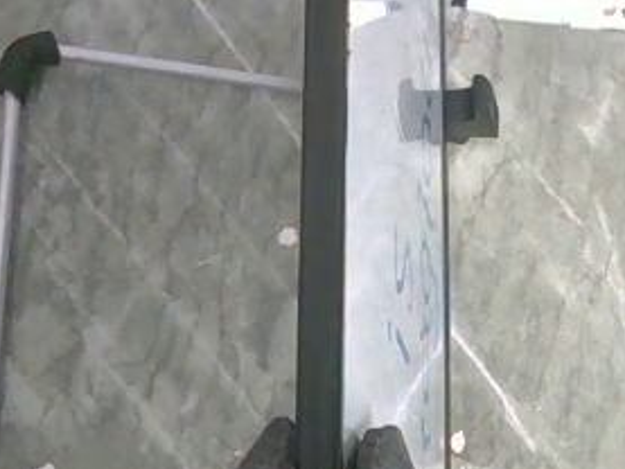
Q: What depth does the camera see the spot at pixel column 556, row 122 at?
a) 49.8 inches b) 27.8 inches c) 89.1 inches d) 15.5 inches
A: d) 15.5 inches
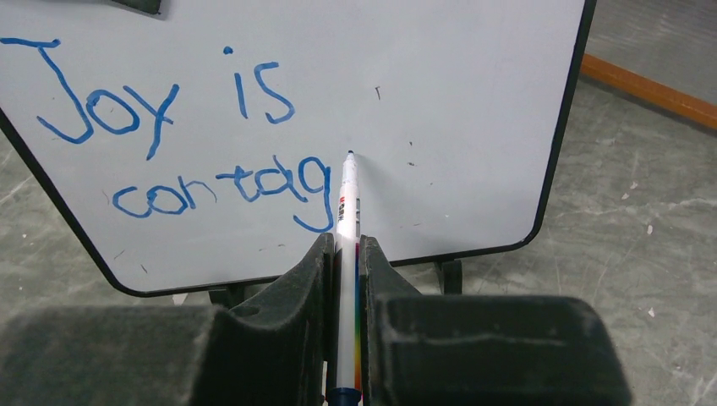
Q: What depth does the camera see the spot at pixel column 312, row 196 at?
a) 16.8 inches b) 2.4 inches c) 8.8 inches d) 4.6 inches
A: c) 8.8 inches
